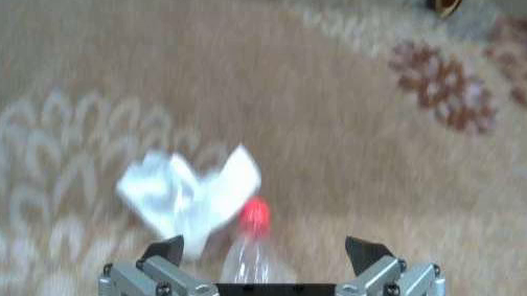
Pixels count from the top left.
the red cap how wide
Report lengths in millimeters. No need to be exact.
30
